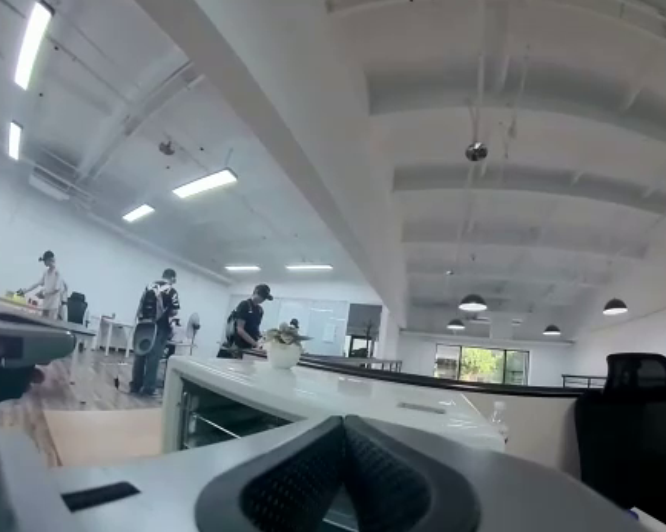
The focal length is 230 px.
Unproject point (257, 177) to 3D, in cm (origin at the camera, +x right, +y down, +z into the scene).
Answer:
(-121.1, -144.5, 363.5)

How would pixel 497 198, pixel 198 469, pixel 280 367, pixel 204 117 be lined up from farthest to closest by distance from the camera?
1. pixel 497 198
2. pixel 204 117
3. pixel 280 367
4. pixel 198 469

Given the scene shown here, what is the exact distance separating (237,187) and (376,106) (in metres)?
2.64

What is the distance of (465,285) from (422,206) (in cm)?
264.3

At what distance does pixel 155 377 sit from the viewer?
2.44 m

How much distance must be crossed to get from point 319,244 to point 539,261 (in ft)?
15.59

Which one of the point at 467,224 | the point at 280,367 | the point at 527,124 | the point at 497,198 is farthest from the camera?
the point at 467,224

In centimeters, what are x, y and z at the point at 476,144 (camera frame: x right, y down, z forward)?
(120.3, -109.0, 173.6)

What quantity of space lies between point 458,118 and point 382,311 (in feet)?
12.88

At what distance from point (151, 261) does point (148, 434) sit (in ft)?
20.08

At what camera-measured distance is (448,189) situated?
122.86 inches

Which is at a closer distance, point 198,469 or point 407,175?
point 198,469

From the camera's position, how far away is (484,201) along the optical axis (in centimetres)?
318.5

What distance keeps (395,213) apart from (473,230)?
59.21 inches

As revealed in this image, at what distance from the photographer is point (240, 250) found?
20.019 feet

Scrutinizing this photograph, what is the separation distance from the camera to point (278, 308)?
5.76 m

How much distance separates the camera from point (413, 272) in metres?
5.19

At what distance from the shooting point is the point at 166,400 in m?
0.26

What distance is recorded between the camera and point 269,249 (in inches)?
229.80

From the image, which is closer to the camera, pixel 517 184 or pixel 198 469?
pixel 198 469

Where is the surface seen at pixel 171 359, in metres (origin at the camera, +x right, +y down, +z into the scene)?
(-0.237, 0.126, 0.280)

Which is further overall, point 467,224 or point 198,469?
point 467,224

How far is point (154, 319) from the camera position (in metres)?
2.55
